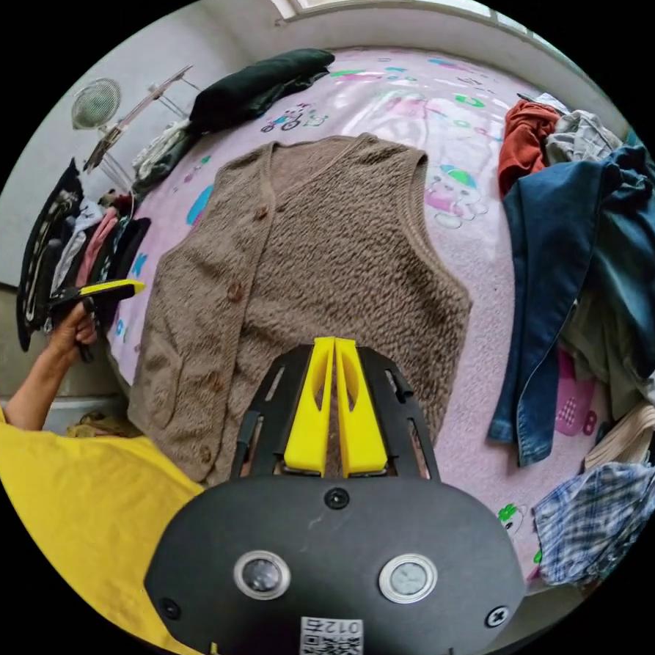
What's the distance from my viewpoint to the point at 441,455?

18.1 cm or so.

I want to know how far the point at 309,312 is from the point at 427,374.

Looks like 13.9 cm.

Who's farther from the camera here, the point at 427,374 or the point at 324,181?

The farther one is the point at 324,181.

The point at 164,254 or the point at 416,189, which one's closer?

Pretty sure it's the point at 416,189.

